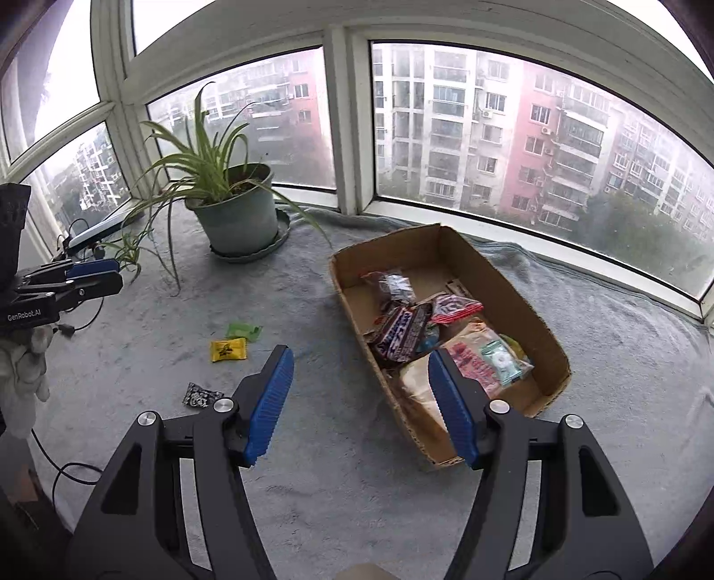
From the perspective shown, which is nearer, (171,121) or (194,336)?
(194,336)

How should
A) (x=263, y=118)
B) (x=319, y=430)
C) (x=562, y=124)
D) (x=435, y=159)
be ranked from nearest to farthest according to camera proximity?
(x=319, y=430) < (x=562, y=124) < (x=435, y=159) < (x=263, y=118)

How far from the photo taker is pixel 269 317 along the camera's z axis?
1.115 feet

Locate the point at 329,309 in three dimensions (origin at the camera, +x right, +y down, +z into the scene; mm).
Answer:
(-37, 35, 345)

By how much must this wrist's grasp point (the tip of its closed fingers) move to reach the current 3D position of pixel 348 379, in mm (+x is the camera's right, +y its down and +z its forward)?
(-11, 66, 147)

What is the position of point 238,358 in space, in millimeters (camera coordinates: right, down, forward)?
(-142, 91, 296)

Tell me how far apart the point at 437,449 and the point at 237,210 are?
14.94 inches

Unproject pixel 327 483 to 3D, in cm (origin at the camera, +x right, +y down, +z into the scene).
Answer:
(-2.8, 18.3, 20.0)

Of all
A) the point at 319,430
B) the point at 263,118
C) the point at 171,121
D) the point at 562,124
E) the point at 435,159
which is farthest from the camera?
the point at 171,121

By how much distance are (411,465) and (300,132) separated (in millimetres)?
531

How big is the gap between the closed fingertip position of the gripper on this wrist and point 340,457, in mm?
156

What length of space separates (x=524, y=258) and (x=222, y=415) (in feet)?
1.42

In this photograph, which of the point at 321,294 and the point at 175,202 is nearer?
the point at 321,294

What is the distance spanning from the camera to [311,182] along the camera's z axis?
52.5 centimetres

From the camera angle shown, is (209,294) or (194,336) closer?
(194,336)

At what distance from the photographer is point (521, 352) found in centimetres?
24.0

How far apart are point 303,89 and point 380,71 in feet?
0.47

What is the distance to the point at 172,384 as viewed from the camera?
26.8cm

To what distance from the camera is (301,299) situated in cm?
36.0

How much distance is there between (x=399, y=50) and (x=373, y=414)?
0.47 meters

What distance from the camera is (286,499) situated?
0.19m

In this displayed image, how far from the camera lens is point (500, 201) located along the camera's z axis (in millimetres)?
398

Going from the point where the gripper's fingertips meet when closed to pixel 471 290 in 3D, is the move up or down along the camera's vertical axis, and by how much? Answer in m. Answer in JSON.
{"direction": "up", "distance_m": 0.025}

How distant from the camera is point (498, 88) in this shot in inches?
10.90

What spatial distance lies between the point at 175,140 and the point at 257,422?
16.52 inches

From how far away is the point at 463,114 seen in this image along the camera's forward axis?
330 mm

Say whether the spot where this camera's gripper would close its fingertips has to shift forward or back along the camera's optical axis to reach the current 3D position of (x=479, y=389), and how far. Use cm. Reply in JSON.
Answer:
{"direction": "back", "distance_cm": 4.6}
